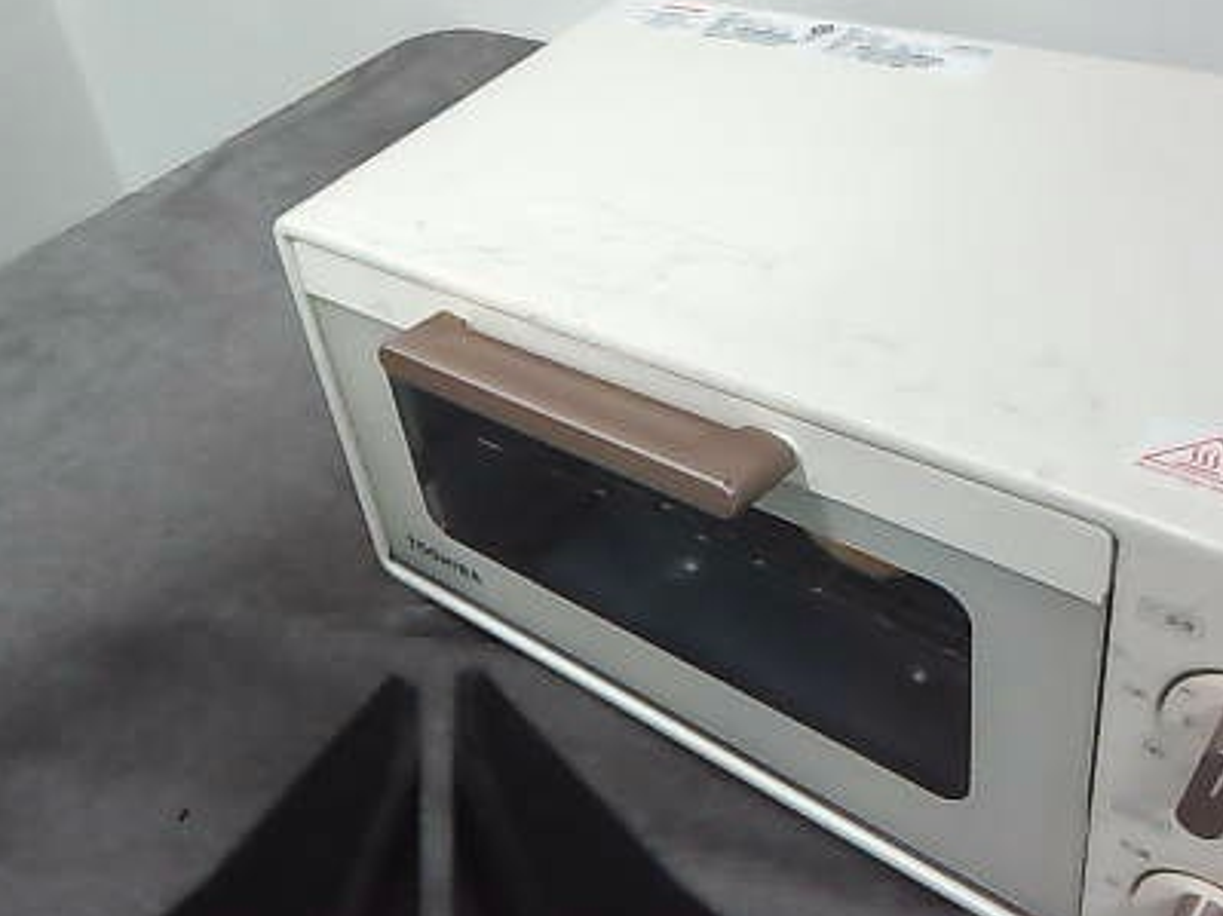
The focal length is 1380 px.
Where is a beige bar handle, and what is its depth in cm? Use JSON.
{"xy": [715, 467], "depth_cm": 36.2}
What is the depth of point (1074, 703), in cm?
34.2
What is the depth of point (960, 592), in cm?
35.1
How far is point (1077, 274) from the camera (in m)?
0.370
